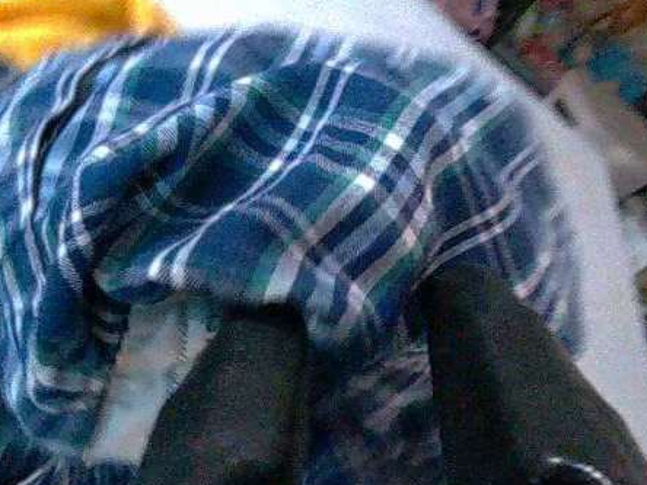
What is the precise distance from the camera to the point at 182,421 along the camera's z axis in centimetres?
6.3

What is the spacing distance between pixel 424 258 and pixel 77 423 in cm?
6.8

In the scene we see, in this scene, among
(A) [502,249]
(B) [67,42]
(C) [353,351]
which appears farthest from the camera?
(B) [67,42]

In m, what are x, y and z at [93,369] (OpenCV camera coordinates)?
(-0.040, 0.022, 0.103)

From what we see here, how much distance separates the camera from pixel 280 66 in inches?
4.48

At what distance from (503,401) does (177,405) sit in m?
0.036

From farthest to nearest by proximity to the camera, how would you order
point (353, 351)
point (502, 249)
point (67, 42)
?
1. point (67, 42)
2. point (502, 249)
3. point (353, 351)

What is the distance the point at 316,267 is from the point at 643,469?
45mm

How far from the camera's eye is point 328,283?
0.267 feet

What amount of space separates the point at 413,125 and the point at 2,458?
0.120 m

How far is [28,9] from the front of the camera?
20.0cm

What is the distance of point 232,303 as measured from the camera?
0.079m

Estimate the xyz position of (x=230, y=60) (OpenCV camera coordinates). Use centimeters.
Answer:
(-2.0, -3.9, 12.7)

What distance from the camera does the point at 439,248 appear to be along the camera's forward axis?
4.23 inches

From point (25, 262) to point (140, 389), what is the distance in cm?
3.6

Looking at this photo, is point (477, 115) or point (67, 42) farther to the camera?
point (67, 42)

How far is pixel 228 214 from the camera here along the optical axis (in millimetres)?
88

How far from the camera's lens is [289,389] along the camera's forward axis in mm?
67

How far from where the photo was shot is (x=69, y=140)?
0.123 m

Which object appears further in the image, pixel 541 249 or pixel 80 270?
pixel 541 249

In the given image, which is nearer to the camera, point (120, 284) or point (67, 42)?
point (120, 284)

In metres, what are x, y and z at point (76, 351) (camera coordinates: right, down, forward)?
(-0.042, 0.019, 0.100)
